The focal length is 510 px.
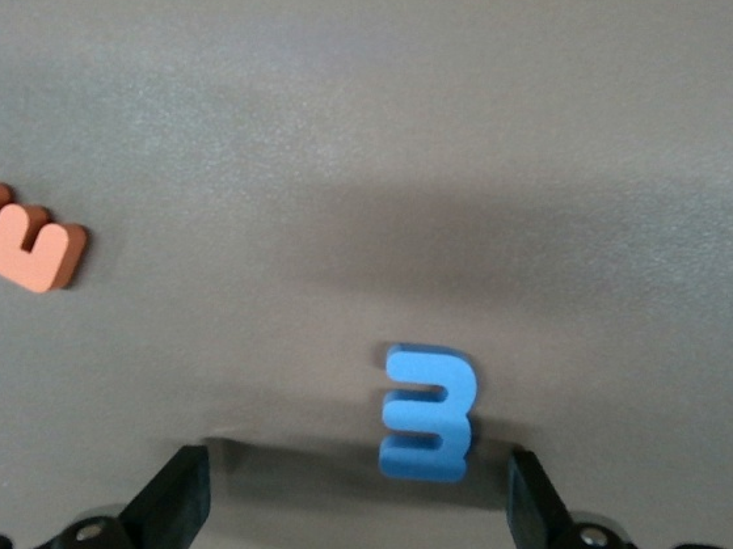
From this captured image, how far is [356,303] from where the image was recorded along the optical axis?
0.455ft

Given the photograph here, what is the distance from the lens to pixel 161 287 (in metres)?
0.14

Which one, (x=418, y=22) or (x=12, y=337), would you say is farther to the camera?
(x=12, y=337)

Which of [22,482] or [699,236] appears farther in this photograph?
[22,482]

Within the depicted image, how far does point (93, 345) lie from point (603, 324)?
14.2cm

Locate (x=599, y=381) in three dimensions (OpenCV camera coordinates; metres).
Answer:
(0.065, 0.030, 0.137)

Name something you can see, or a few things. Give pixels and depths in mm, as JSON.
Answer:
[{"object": "blue letter", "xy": [426, 412], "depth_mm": 135}, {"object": "orange letter", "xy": [26, 237], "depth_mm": 138}]

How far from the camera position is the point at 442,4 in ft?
0.41

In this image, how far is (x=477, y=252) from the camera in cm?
13.4

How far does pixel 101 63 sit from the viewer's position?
13.4cm

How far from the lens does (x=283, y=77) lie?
0.429ft

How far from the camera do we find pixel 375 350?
0.461 ft

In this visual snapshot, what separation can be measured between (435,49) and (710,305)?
9.9 cm

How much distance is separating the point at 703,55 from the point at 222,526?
0.18m

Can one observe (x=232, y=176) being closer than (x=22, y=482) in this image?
Yes

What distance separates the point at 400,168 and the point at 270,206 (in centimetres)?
3.6

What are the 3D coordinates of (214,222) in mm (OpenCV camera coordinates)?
(-41, -14, 138)

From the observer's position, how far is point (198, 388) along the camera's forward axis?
0.15 m
